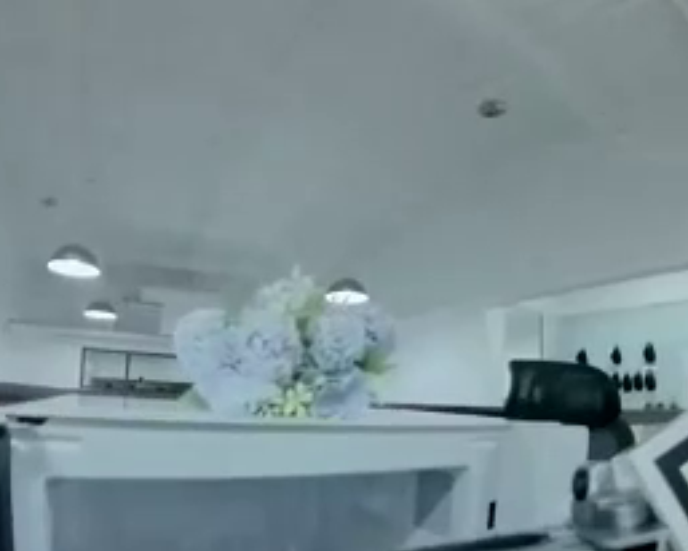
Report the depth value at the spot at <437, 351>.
530 cm.
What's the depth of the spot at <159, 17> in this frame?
263 cm.
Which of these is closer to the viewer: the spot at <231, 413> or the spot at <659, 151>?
The spot at <231, 413>.
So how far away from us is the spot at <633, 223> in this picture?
312 cm.
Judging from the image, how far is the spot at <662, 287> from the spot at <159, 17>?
549 cm.
